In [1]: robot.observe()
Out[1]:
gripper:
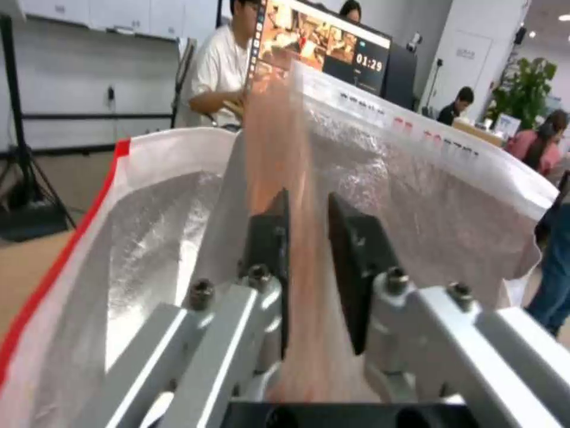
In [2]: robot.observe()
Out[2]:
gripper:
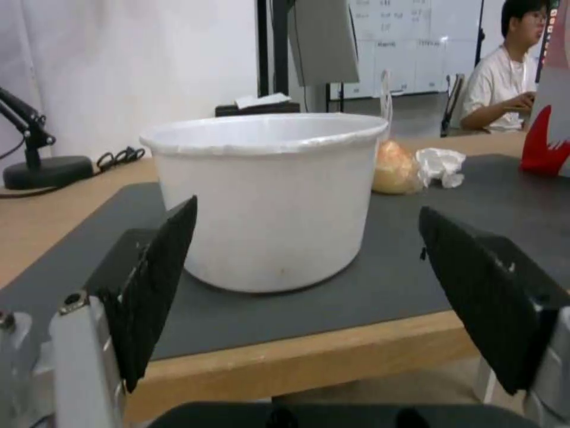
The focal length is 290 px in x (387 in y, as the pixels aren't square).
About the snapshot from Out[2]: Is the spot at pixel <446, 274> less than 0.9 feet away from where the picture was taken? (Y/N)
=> Y.
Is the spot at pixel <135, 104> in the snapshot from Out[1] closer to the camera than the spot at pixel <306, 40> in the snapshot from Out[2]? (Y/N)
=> N.
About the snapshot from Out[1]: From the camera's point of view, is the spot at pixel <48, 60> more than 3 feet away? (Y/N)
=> Y.
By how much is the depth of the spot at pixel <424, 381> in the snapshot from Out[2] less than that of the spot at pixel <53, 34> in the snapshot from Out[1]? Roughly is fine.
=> 3 feet.
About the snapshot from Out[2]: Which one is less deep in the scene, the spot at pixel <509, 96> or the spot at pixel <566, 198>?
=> The spot at pixel <566, 198>.
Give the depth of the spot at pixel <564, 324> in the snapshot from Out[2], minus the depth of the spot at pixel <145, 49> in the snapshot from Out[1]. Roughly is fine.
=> -8 feet.
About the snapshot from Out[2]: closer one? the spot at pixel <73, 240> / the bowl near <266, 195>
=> The bowl near <266, 195>.
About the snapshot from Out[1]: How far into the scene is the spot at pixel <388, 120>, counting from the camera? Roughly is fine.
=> Roughly 1 foot.
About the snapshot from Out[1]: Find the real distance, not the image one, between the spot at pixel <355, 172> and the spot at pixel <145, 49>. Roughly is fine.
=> Roughly 9 feet.
